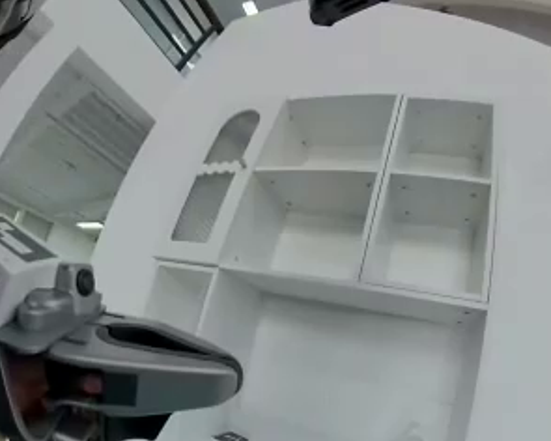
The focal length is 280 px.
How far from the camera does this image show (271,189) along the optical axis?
1.012m

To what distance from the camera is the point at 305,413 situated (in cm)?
73.0

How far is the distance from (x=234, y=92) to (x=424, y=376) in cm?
175.0

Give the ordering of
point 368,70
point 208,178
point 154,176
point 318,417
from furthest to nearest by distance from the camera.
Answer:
point 154,176
point 368,70
point 208,178
point 318,417

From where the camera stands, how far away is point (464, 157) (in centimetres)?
90.1

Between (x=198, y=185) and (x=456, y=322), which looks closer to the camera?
(x=456, y=322)

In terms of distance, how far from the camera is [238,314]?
881 millimetres

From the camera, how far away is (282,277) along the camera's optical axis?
713mm

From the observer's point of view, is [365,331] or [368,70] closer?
[365,331]

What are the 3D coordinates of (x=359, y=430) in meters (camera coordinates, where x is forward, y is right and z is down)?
(0.629, 0.212, 0.595)

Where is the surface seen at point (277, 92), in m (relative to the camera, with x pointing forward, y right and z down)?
(1.524, -0.013, -0.660)

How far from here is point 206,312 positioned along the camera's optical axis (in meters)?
0.772

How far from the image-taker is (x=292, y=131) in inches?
44.17

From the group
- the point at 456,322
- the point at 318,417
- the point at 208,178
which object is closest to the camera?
the point at 456,322

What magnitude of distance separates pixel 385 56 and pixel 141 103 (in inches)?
62.12

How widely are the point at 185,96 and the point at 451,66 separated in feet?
5.488

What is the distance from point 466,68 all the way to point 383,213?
1.011 meters

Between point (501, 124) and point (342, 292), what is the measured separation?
655 millimetres

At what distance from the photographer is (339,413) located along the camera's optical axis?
0.684 m

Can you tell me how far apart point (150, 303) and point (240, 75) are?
148.0 cm

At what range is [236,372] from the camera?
0.152m

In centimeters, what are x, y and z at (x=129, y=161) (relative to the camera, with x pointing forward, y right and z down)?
(210.9, -103.3, -44.8)

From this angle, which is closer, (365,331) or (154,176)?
(365,331)
